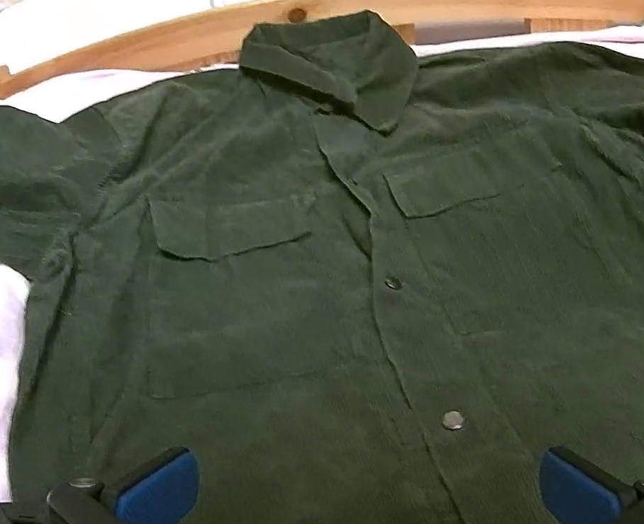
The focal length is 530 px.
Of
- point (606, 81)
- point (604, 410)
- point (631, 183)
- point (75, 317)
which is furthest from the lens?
point (606, 81)

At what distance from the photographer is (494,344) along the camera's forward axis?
335mm

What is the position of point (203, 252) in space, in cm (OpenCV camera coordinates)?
(-9.3, -0.8, 40.8)

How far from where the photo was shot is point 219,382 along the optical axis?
33.2 centimetres

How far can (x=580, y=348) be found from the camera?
31.2cm

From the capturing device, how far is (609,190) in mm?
388

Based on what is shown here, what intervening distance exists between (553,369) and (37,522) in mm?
301

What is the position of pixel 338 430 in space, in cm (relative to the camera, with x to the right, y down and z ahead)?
(0.9, 9.7, 29.6)

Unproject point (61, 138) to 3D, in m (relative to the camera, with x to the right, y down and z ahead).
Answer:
(-0.231, -0.113, 0.421)

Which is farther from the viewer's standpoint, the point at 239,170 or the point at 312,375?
the point at 239,170

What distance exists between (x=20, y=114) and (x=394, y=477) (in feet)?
1.349

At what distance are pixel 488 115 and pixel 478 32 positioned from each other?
184 mm

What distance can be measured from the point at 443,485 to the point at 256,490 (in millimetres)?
100

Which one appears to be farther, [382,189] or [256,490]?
[382,189]

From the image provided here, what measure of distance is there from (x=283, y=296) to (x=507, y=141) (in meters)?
0.243

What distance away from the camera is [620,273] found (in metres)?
0.360

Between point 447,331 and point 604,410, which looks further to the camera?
point 447,331

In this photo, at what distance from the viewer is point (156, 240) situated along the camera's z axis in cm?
40.1

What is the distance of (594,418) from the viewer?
0.860ft

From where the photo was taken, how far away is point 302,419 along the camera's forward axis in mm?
307

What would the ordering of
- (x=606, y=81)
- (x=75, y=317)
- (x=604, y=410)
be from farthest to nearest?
(x=606, y=81) → (x=75, y=317) → (x=604, y=410)

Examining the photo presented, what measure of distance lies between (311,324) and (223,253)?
9.8 centimetres

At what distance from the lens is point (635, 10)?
0.548 meters
